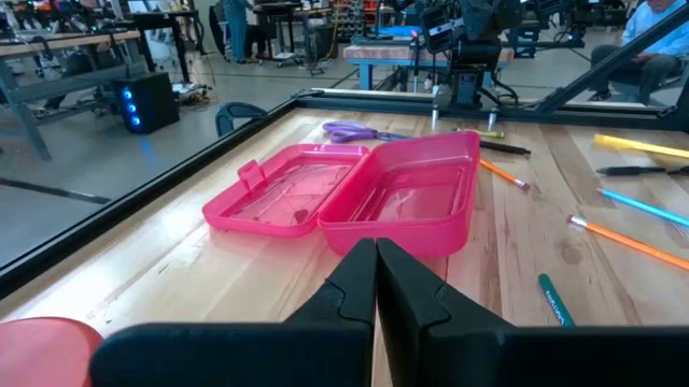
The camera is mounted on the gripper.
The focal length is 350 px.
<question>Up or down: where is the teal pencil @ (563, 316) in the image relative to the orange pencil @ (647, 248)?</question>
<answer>down</answer>
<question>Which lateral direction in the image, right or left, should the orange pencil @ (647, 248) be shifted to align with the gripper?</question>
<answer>left</answer>
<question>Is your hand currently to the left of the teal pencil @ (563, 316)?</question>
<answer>yes</answer>
